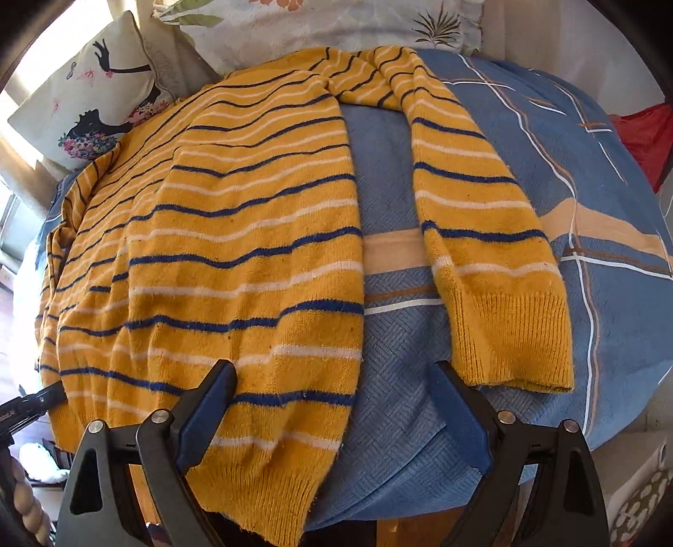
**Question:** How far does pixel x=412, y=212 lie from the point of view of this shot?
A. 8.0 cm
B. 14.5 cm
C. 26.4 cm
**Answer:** B

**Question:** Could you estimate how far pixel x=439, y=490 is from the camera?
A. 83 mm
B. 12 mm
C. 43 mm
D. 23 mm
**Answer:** A

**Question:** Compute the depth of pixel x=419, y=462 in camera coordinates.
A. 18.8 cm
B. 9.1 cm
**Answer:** B

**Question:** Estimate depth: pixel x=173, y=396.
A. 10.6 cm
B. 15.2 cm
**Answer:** A

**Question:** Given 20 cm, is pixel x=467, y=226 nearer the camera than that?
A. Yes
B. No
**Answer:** A

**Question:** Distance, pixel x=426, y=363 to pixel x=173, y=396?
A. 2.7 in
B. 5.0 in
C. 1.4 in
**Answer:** B

